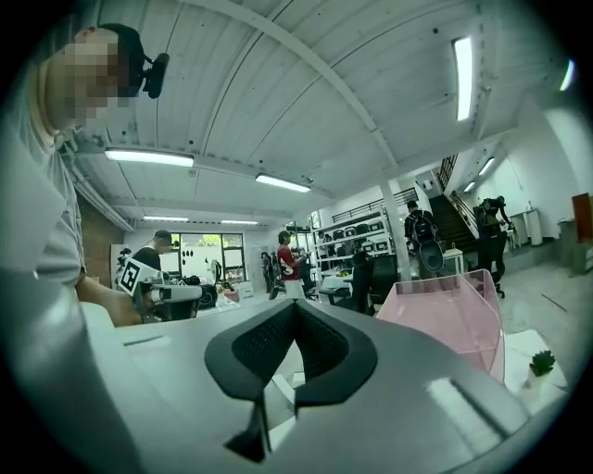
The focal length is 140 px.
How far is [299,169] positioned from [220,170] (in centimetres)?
149.7

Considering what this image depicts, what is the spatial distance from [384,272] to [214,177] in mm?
3461

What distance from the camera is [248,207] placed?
167.23 inches

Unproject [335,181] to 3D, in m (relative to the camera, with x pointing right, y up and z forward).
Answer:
(0.973, 1.286, 3.387)

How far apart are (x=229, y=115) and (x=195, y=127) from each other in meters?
0.495

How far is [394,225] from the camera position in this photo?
2.803 metres

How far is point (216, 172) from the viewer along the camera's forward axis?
7.597 ft

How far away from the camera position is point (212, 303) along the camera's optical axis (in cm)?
115.4

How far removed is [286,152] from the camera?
7.116 feet

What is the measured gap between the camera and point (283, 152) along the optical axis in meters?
2.161

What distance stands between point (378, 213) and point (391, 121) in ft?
5.772

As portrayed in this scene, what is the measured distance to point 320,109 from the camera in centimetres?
142.5

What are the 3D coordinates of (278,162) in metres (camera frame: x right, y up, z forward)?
(-0.350, 1.285, 2.407)

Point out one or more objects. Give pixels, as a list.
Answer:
- organizer (454, 320)

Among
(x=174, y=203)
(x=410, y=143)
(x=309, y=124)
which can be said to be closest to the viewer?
(x=309, y=124)

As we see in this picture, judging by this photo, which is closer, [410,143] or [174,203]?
[410,143]

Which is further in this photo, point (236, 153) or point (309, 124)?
point (236, 153)

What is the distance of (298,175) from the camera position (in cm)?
293.2
